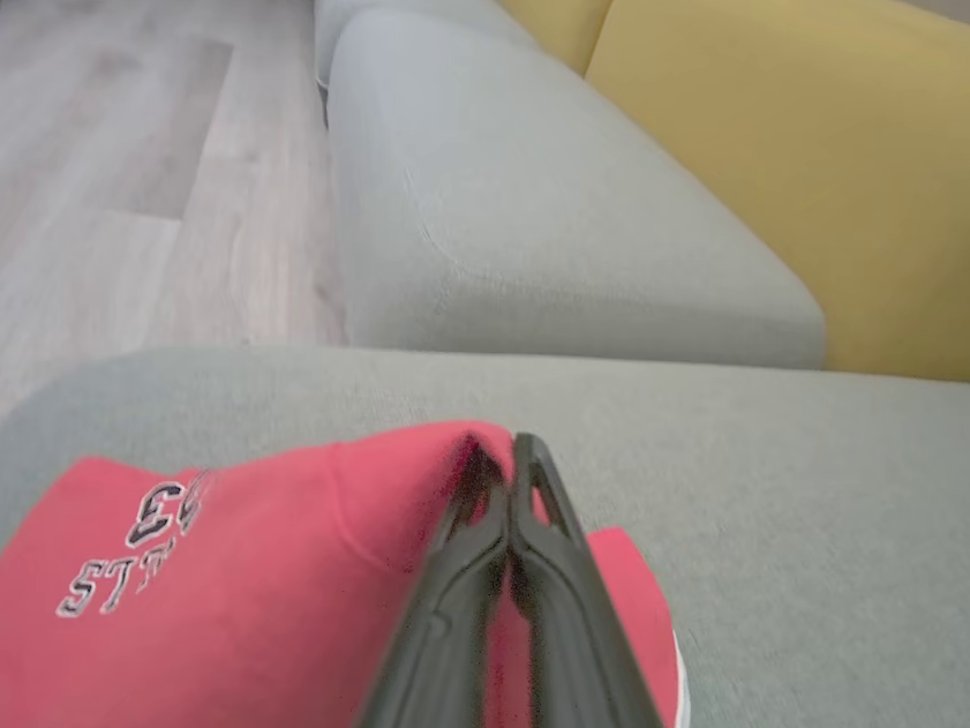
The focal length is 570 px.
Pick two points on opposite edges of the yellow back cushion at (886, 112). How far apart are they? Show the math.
Real size ≈ 42.5 cm
Edges: (820, 301), (923, 11)
Size in the image = √((923 - 820)² + (301 - 11)²) = 308 px
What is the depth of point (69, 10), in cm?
171.3
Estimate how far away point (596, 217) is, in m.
0.71
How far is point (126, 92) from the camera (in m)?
1.40
